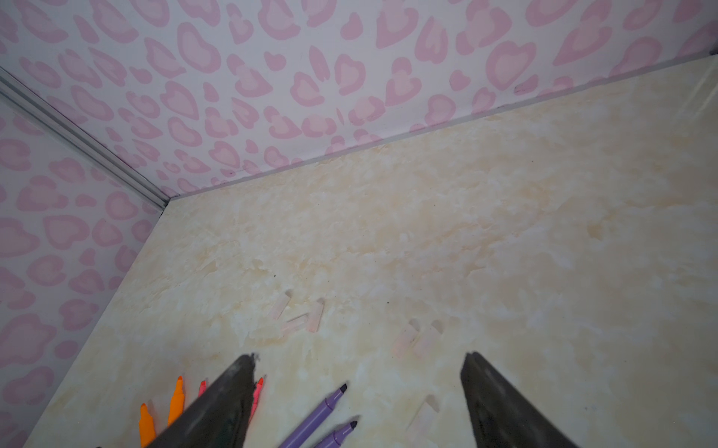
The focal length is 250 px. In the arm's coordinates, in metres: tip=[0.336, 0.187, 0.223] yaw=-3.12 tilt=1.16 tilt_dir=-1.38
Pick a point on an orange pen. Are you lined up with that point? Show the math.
Orange pen: at (178, 398)
Spot straight below the gripper: (432, 409)
Error right in the picture: about -0.343 m
Error up in the picture: about 0.019 m
Picture right, in the arm's axes = (cos(yaw), sin(yaw)) = (cos(-3.12), sin(-3.12)) = (-1.000, -0.022)
Picture up, in the arm's axes = (-sin(yaw), cos(yaw)) = (0.022, -1.000)
Move = error right * picture right + error up * picture up = -0.343 * (-1.000, -0.022) + 0.019 * (0.022, -1.000) = (0.343, -0.011) m
Target = tip + move = (0.336, 0.187) + (0.343, -0.011) = (0.679, 0.176) m
Distance to move = sqrt(0.343^2 + (-0.011)^2) = 0.343 m
Lined up (within 0.02 m)? 0.343 >= 0.02, so no
